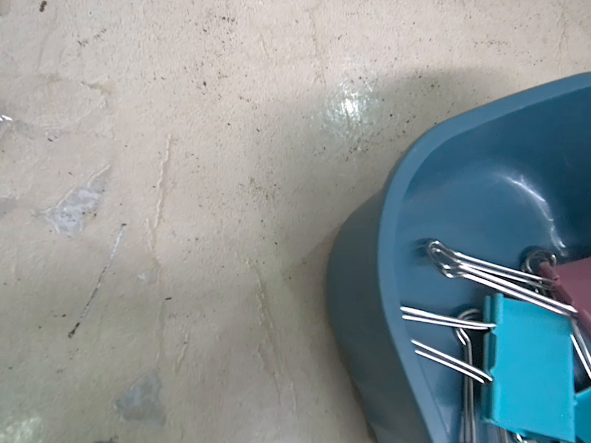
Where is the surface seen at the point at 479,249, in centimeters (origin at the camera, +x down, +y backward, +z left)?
(1.2, -20.0, -8.8)

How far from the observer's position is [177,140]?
6.52 inches

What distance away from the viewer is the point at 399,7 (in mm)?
218

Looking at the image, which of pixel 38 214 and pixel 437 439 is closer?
pixel 437 439

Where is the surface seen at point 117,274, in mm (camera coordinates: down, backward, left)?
(18, -148, 64)

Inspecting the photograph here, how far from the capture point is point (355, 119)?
0.194 meters

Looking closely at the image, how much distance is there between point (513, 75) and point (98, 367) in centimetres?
24.4

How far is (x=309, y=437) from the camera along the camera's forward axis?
0.157 m

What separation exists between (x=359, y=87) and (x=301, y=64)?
3.0 centimetres

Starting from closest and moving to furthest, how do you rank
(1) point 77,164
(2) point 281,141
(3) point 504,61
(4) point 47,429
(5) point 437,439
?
(5) point 437,439 → (4) point 47,429 → (1) point 77,164 → (2) point 281,141 → (3) point 504,61

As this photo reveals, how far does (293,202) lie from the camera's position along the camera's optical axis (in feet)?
0.575

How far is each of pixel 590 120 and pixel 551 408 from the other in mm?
115

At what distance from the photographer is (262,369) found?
15.7 cm

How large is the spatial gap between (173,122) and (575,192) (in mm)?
192

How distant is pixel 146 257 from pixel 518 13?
0.803 feet

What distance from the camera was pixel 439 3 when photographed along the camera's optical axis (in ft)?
0.750

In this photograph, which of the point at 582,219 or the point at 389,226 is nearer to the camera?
the point at 389,226

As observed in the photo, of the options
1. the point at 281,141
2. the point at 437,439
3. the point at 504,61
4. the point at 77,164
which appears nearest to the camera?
the point at 437,439

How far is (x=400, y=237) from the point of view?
0.612ft

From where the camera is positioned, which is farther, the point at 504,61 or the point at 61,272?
the point at 504,61

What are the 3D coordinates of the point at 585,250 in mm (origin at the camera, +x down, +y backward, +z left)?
(14, -210, -146)

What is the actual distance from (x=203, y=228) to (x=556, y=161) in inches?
6.67

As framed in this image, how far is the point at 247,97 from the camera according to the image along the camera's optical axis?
179 mm
